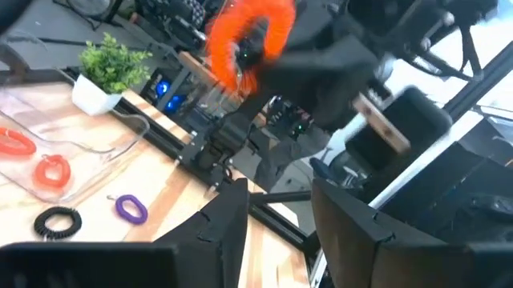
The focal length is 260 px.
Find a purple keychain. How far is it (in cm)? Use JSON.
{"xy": [136, 220], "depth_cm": 41.8}
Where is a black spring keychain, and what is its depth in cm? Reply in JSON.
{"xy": [45, 232], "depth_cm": 31.1}
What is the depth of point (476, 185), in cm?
201.5
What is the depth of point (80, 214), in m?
0.364
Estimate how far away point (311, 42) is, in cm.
18.2
